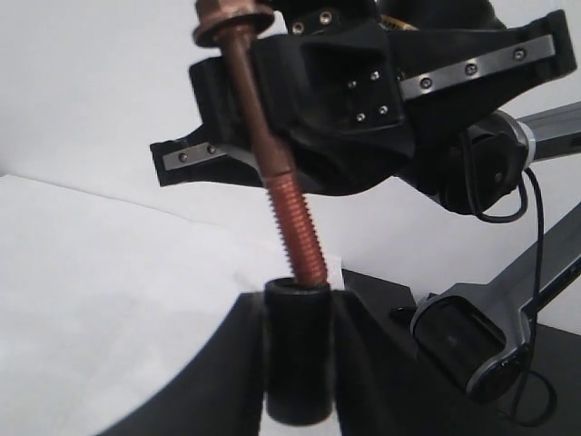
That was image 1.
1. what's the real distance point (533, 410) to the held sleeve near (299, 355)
626 mm
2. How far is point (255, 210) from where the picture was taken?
781 mm
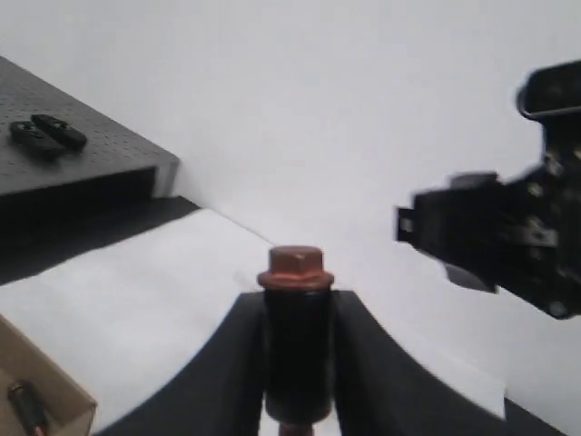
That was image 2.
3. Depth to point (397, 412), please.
65 mm
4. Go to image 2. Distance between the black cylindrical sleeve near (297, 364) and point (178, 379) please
36 mm
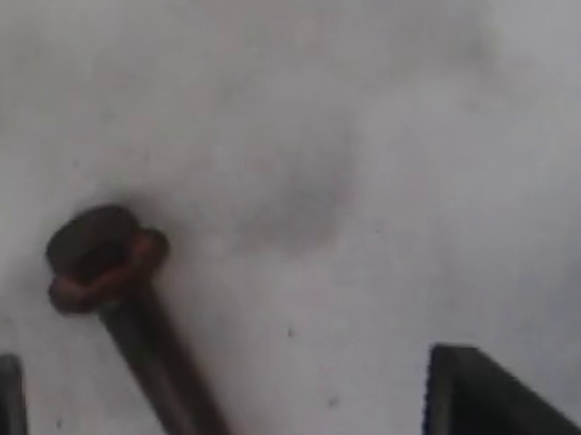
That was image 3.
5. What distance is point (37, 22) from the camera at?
135 mm
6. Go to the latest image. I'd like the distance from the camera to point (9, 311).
143 mm
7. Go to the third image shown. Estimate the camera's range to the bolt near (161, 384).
148 mm
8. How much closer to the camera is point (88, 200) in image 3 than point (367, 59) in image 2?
547 mm
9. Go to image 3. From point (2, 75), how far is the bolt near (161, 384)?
57 mm
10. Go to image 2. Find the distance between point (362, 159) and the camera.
735 mm
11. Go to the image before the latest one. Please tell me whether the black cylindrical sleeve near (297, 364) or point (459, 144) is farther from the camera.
point (459, 144)
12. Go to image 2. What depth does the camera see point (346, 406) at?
94 mm
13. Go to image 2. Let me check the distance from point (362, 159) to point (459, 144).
150 mm
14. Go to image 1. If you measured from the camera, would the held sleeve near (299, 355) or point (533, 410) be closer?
the held sleeve near (299, 355)
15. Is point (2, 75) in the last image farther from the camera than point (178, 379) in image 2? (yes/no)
yes
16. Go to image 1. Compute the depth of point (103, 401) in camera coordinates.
438 mm
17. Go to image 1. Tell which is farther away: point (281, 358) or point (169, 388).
point (281, 358)
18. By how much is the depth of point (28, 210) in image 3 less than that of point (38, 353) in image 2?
246 mm
